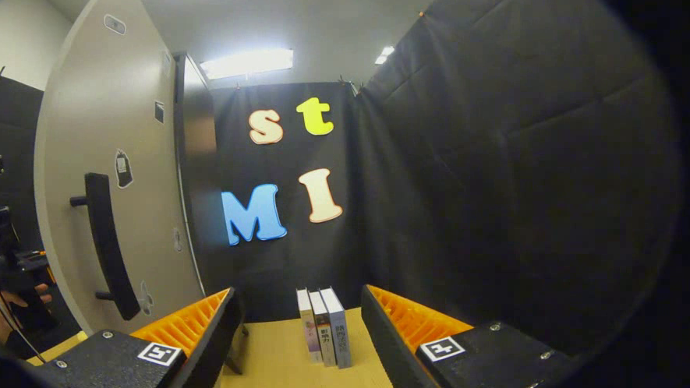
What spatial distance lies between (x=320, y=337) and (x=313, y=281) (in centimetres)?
57.2

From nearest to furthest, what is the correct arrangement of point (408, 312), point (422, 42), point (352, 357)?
point (408, 312)
point (352, 357)
point (422, 42)

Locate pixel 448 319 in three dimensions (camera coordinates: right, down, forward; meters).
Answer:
(0.054, 0.069, 0.099)

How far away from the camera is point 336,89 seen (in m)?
1.392

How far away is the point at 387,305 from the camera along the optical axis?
12.9cm

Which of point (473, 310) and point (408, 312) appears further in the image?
point (473, 310)

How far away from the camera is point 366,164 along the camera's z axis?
1195 mm

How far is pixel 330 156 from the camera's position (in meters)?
1.239

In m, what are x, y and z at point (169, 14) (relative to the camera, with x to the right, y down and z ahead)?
(-1.565, -1.972, 1.294)

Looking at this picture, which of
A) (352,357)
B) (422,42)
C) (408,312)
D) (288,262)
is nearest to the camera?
(408,312)

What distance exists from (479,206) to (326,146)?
836 mm

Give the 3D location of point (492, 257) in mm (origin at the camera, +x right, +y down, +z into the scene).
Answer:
(436, 210, 609)

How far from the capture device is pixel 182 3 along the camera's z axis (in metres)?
1.233

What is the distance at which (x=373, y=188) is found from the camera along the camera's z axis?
3.745ft

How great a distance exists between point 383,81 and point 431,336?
3.844 ft

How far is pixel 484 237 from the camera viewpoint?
642 mm

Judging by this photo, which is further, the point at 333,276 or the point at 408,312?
the point at 333,276

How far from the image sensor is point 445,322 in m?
0.098

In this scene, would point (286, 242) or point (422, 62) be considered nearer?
point (422, 62)

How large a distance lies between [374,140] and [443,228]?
0.612 meters

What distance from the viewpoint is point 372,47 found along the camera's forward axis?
2.520 metres

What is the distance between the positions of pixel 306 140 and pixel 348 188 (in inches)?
14.01

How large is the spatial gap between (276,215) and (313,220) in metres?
0.172
